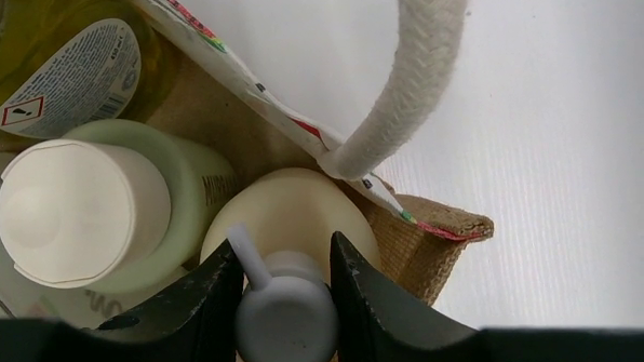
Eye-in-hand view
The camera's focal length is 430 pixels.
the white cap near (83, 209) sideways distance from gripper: 6.4 centimetres to the left
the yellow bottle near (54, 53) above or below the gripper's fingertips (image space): above
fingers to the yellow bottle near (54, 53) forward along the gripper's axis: 6.1 centimetres
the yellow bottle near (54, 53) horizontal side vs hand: left
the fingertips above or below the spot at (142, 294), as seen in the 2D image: above
